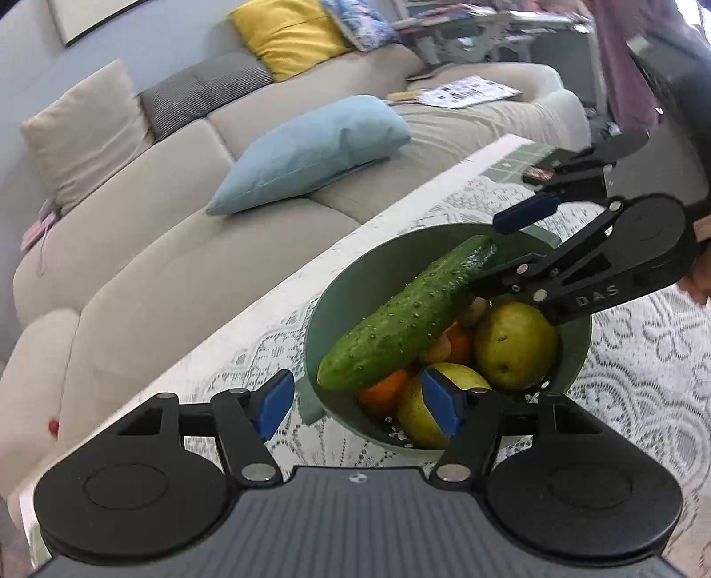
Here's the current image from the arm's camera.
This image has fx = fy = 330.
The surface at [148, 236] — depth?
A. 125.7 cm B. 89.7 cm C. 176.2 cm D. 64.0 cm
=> B.
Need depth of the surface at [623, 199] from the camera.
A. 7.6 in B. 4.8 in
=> B.
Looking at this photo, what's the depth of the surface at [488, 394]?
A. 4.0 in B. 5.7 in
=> A.
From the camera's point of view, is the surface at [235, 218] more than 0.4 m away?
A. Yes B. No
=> A.
